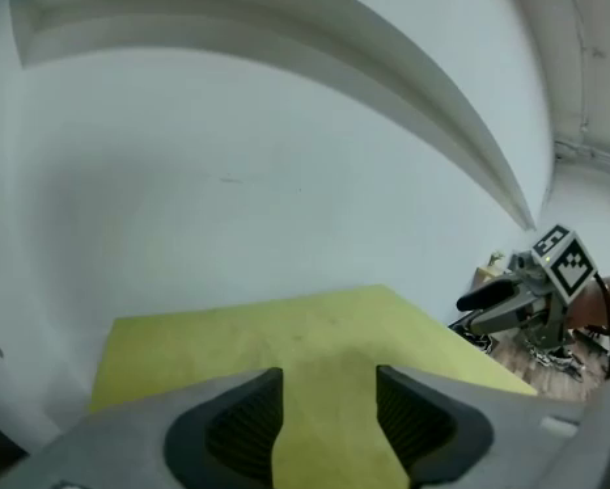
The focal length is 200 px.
| the spot at (x=162, y=205) z-depth | 410 millimeters |
| the spot at (x=318, y=363) depth | 326 millimeters |
| the spot at (x=223, y=341) distance from viewpoint | 350 millimeters |
| the spot at (x=355, y=456) camera range | 166 millimeters |
| the spot at (x=355, y=399)/the spot at (x=333, y=421) closer to camera | the spot at (x=333, y=421) |
